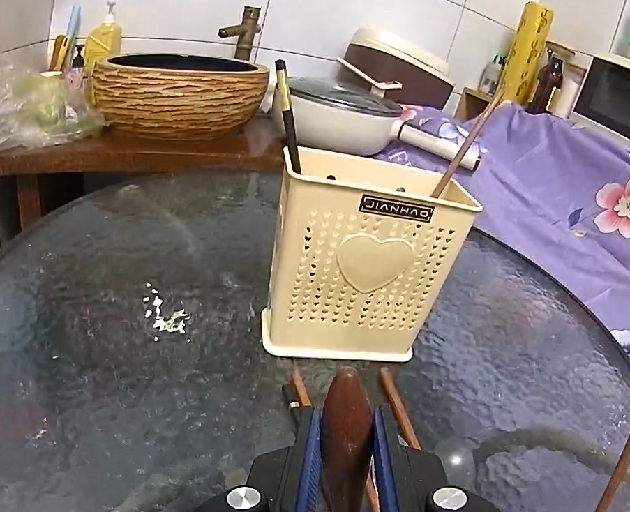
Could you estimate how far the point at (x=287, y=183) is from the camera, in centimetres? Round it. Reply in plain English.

From the lens, the point at (x=287, y=183) is about 28 cm away.

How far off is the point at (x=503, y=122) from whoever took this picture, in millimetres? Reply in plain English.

The point at (x=503, y=122) has a depth from the camera of 1109 mm.

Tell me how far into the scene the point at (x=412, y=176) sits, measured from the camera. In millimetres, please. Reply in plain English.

From the viewpoint of this photo, the point at (x=412, y=176) is 349 mm away.

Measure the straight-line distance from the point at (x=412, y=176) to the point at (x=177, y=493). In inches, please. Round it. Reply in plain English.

Going straight from the point at (x=412, y=176) to the point at (x=177, y=493) covers 12 in.

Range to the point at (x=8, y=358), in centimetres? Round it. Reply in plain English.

The depth of the point at (x=8, y=358) is 28 cm.

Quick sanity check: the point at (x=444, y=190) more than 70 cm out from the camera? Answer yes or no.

no

